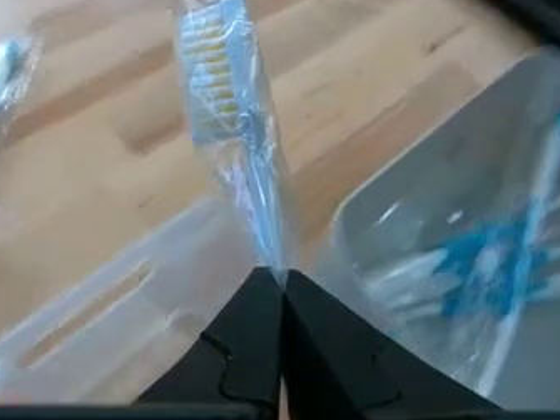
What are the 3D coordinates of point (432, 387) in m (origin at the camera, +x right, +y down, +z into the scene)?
(0.017, 0.020, 0.063)

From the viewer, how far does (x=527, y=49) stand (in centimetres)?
44.7

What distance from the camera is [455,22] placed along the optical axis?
0.44 meters

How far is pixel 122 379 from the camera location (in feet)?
0.72

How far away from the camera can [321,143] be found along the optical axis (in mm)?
325

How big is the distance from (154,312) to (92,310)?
2.7 cm

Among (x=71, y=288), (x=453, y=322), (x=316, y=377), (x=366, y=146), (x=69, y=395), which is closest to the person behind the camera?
(x=316, y=377)

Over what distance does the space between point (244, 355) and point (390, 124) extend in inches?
11.89

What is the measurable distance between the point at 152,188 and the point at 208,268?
0.168 feet

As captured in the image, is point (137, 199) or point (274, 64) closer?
point (137, 199)

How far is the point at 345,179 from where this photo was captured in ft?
1.04

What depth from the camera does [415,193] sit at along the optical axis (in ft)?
0.88

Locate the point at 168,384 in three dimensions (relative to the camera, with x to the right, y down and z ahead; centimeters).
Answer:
(-1.3, 2.0, 6.1)

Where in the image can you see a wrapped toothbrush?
(228,99)

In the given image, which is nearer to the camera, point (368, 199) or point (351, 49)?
point (368, 199)

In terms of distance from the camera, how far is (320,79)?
1.161ft

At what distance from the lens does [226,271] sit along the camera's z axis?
262mm

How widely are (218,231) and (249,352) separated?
20.5 cm
